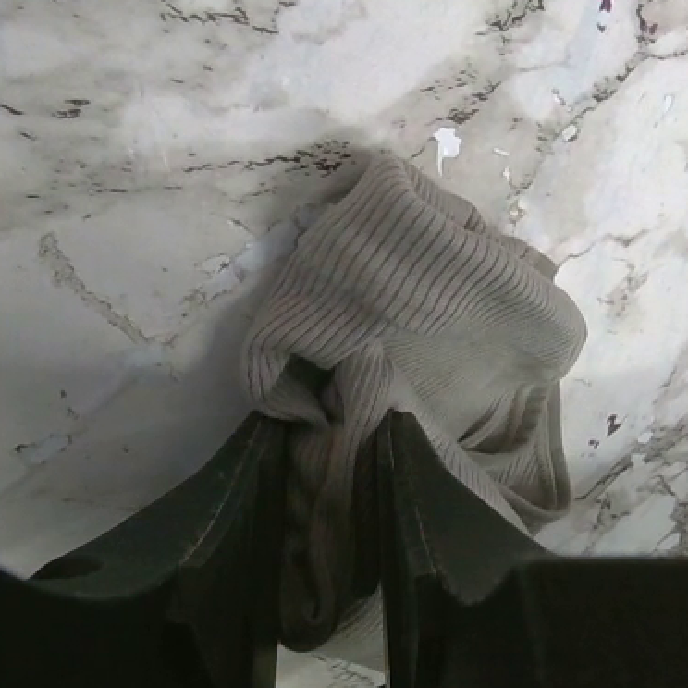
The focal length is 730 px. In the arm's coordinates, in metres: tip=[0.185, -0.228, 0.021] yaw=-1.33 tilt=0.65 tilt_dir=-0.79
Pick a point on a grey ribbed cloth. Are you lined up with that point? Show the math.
Grey ribbed cloth: pixel (404, 307)
Spot straight below the gripper: (333, 428)
Gap right in the image ≈ 0.013 m
Gap up in the image ≈ 0.027 m
Image right, in the arm's axes = (cos(yaw), sin(yaw)) = (cos(-1.33), sin(-1.33)) = (0.238, -0.971)
Image up, in the arm's axes = (-sin(yaw), cos(yaw)) = (0.971, 0.238)
Move = gap right * image right + gap up * image up = 0.013 * (0.238, -0.971) + 0.027 * (0.971, 0.238) = (0.029, -0.006) m
Target = tip + move = (0.185, -0.228) + (0.029, -0.006) = (0.214, -0.234) m
Distance to move = sqrt(0.029^2 + (-0.006)^2) = 0.030 m
Lined up (within 0.02 m)? 0.030 >= 0.02, so no
